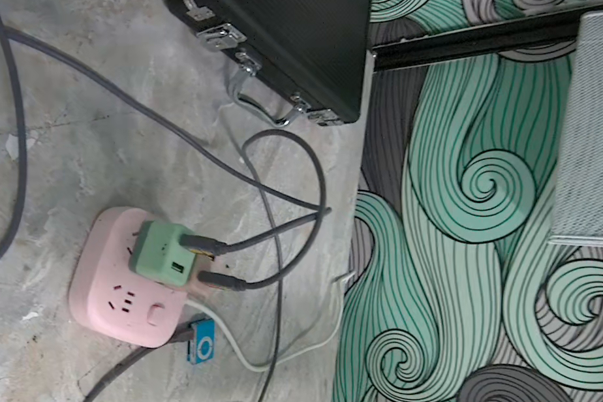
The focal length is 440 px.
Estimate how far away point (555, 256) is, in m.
0.63
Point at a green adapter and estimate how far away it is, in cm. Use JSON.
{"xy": [166, 254], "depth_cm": 32.1}
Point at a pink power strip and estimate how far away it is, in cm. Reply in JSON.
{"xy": [125, 292], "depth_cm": 34.7}
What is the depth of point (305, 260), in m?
0.62
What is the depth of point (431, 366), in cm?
71.5
